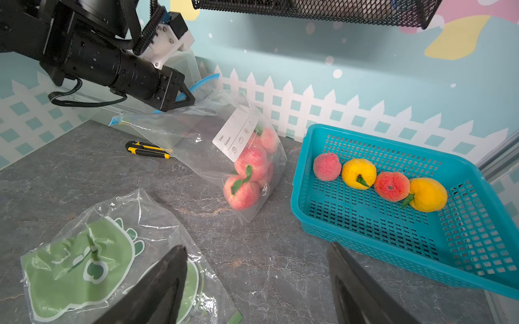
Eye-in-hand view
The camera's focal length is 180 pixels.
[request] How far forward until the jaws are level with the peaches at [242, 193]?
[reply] 24.1 centimeters.
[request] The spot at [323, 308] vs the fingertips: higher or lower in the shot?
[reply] Lower.
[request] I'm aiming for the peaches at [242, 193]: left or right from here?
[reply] Left.
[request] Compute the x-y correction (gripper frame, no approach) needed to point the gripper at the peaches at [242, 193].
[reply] Left by 2.9 centimeters, then down by 14.2 centimeters.
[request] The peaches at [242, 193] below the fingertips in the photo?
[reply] No.
